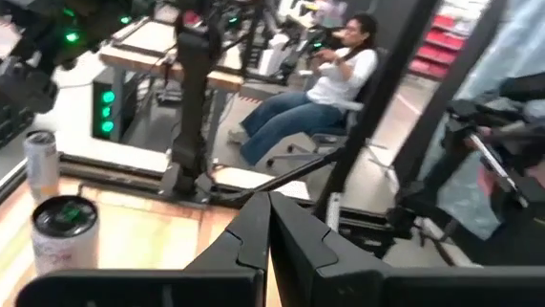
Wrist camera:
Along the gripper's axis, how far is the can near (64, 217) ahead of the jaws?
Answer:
0.141 meters forward.
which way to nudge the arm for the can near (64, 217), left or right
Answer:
Left, no doubt.
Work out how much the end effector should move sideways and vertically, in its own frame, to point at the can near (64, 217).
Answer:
It's 0.169 meters left and 0.093 meters down.
